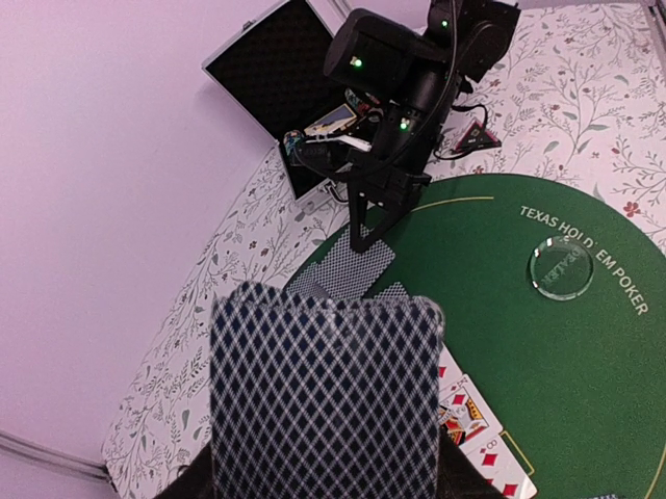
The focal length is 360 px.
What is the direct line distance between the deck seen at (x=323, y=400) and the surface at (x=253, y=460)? 0.019 m
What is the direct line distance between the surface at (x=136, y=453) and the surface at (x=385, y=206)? 0.541 m
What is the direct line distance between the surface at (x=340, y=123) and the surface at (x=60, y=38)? 0.502 m
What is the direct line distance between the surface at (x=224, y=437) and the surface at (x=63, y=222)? 0.569 m
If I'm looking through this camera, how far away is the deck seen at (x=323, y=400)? 0.065 m
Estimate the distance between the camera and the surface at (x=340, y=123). 0.572 m
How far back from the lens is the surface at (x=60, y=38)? 0.388 m
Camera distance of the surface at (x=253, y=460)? 0.061 m
